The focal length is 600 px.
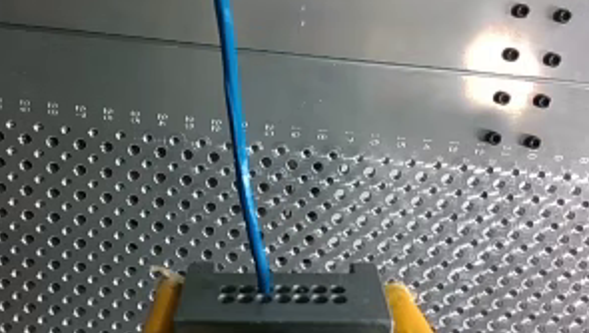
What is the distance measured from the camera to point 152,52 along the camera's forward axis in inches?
17.15

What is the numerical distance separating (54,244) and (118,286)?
0.060m

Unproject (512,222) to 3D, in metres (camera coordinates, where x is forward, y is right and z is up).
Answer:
(0.477, 0.171, -0.044)

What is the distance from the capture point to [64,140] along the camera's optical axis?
0.448 meters

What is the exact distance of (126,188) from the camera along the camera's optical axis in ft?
1.502

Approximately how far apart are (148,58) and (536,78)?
281 mm

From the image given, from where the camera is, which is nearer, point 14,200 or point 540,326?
point 14,200

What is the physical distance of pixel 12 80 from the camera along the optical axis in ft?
1.430

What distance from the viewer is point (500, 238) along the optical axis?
479 millimetres

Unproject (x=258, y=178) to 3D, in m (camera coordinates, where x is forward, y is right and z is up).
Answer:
(0.460, -0.028, -0.009)

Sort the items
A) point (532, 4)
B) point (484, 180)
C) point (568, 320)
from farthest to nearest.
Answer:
point (568, 320)
point (484, 180)
point (532, 4)

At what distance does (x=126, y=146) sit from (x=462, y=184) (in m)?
0.257

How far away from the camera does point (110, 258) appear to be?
471mm

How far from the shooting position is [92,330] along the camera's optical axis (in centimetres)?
48.6

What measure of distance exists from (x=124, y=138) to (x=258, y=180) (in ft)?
0.344

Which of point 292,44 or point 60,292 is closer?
point 292,44

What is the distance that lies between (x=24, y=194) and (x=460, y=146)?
334mm

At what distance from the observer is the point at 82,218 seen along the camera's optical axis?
0.466 metres

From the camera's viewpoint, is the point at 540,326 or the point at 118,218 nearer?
the point at 118,218

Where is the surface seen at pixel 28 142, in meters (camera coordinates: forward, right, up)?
(0.448, -0.199, 0.018)

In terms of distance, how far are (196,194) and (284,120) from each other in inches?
3.53

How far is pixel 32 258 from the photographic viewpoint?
46.9cm

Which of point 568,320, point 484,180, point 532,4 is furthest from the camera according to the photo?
point 568,320
